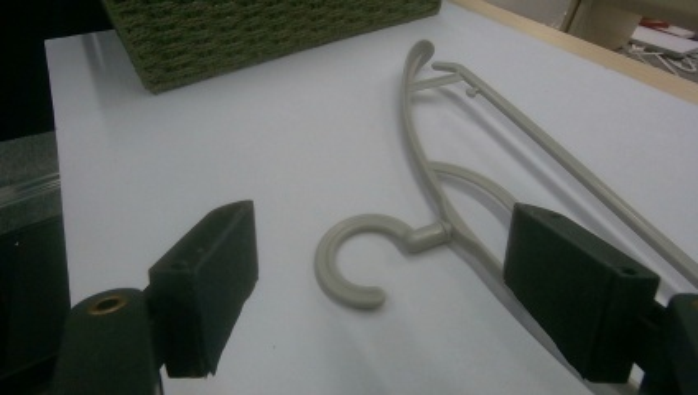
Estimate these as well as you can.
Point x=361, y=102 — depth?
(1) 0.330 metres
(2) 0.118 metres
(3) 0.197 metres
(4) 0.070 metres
1

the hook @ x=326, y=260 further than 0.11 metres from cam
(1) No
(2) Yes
2

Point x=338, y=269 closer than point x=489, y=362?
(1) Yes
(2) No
2

